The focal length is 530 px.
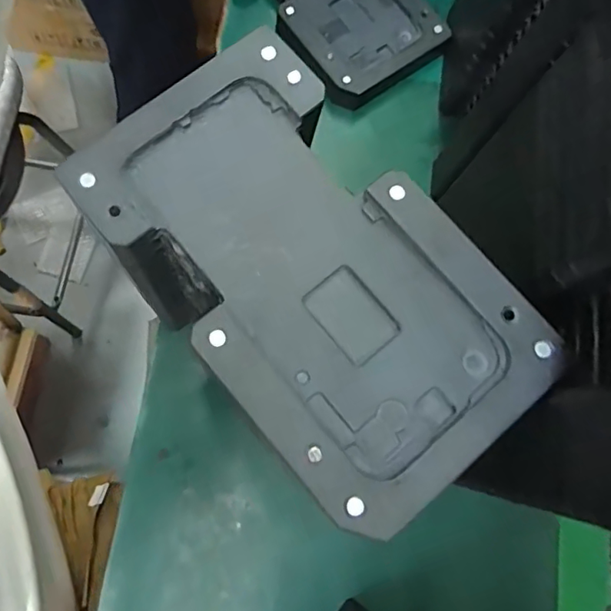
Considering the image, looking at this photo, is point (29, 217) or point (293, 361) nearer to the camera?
point (293, 361)

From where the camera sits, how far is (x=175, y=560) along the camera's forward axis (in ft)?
1.199

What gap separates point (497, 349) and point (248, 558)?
247mm

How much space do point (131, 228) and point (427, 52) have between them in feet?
1.162

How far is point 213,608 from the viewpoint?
0.357 meters

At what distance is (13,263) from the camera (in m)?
1.136

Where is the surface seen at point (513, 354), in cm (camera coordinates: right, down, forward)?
(7.9, 1.9, 21.2)

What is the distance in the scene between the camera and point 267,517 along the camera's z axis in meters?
0.378

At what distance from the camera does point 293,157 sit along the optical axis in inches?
8.79

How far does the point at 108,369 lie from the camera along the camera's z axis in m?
1.139

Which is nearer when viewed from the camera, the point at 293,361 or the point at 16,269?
the point at 293,361

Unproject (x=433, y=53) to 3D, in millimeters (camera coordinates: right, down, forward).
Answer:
(107, -213, 458)

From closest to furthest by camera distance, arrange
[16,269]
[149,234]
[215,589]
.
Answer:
[149,234]
[215,589]
[16,269]

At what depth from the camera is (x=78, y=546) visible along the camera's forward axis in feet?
1.623

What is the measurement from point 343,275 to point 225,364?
0.060 meters

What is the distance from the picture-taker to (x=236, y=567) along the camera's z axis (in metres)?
0.366

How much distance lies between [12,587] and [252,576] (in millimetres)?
150

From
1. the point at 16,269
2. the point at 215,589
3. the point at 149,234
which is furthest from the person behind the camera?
the point at 16,269

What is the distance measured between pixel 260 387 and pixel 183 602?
240mm

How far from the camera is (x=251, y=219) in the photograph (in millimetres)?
215

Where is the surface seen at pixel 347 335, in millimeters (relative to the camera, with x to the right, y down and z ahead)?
(16, 12, 212)

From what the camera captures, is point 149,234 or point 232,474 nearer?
point 149,234

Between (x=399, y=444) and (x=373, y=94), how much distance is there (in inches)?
12.97
